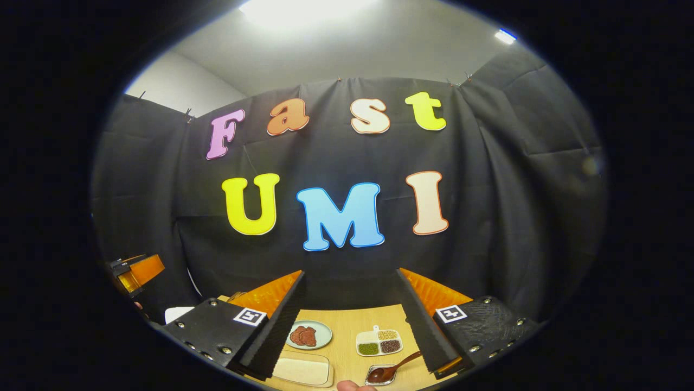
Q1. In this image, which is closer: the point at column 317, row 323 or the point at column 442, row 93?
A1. The point at column 317, row 323.

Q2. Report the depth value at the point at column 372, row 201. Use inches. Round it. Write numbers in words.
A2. Twenty-seven inches.

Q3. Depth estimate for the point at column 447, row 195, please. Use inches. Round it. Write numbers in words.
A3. Twenty-six inches.

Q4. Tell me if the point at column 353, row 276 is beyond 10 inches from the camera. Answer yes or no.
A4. Yes.

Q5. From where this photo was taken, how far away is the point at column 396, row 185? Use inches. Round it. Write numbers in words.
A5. Twenty-seven inches.

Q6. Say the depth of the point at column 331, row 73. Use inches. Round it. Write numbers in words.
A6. Fifty-five inches.

